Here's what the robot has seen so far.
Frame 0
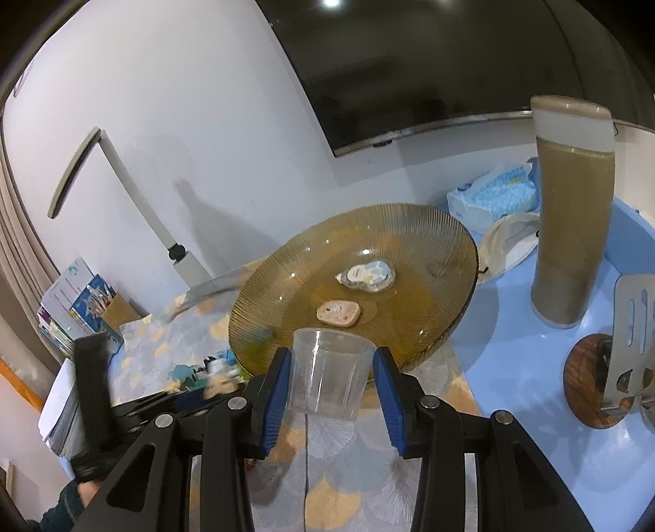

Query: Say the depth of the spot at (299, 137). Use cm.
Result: 35.8
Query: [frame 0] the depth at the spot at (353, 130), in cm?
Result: 26.7
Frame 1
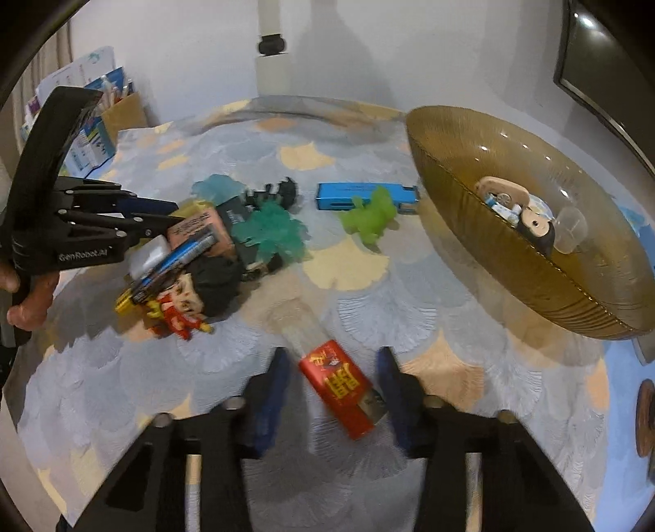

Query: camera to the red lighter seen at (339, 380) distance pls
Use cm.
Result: 10.8
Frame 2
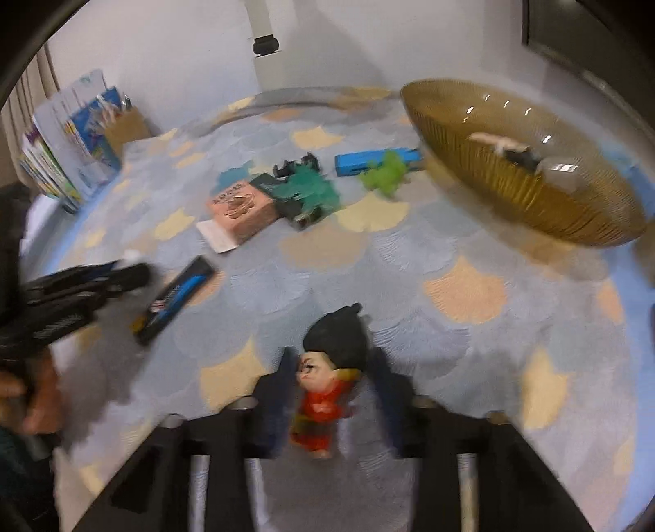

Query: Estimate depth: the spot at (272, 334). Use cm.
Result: 13.6
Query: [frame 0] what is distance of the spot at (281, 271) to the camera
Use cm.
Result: 35.1
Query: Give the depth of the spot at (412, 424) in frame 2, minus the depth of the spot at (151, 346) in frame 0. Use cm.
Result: -39.4
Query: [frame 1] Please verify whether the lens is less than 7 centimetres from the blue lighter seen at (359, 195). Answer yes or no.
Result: No
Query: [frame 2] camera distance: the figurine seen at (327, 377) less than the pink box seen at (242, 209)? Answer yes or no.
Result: Yes
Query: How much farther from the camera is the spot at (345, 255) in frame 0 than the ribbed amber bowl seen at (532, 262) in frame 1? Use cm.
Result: 27.6
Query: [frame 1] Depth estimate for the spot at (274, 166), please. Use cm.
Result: 22.2
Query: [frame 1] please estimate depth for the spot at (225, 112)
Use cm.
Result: 26.4
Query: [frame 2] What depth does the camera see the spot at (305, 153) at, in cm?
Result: 23.9
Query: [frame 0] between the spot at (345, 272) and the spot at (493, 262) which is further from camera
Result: spot at (345, 272)
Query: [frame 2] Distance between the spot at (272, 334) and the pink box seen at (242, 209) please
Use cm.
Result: 9.7
